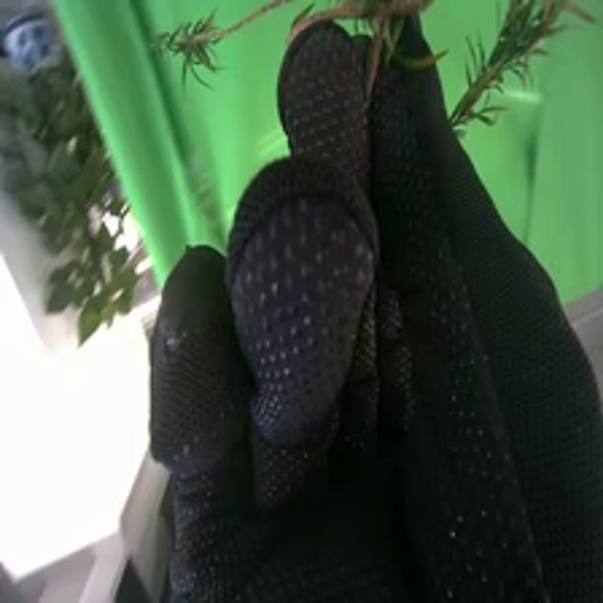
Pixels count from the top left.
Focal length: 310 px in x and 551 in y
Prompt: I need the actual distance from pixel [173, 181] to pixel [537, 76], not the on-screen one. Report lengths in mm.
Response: 1269 mm

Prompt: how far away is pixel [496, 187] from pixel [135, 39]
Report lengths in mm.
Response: 1290 mm

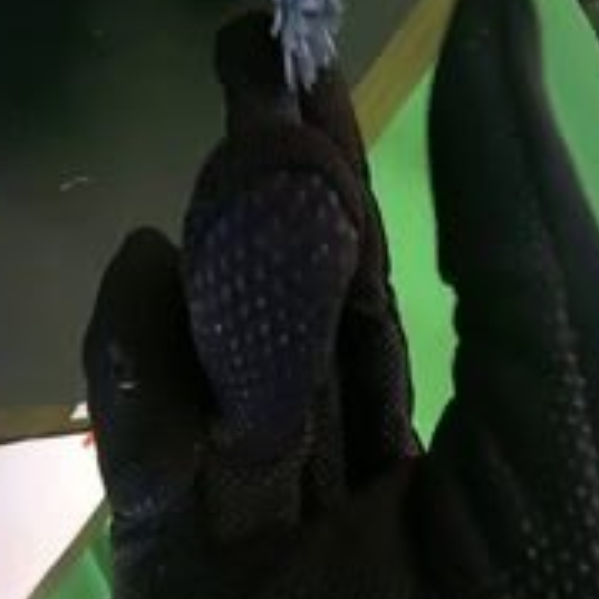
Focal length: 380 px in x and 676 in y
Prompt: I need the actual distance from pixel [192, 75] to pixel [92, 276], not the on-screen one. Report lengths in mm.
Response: 54 mm

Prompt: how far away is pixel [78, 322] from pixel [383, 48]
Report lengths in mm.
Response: 188 mm

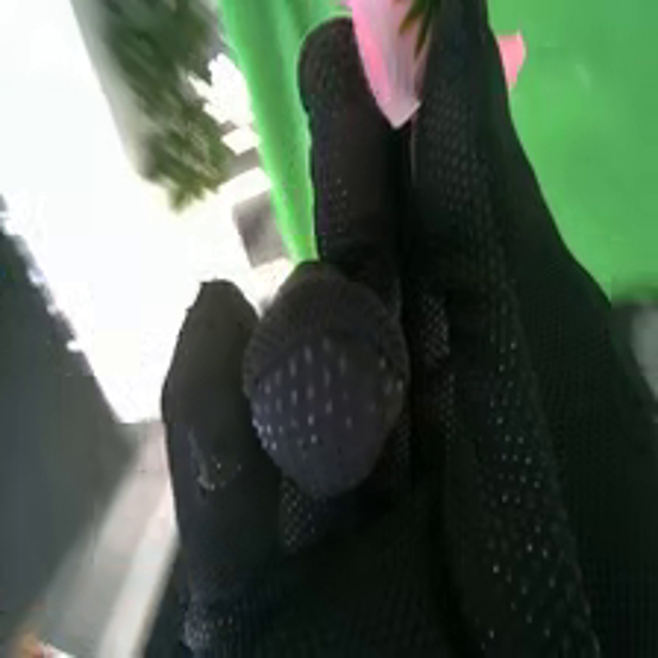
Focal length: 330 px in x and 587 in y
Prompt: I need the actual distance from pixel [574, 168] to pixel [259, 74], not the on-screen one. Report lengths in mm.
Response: 988 mm

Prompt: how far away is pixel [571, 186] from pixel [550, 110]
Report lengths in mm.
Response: 157 mm

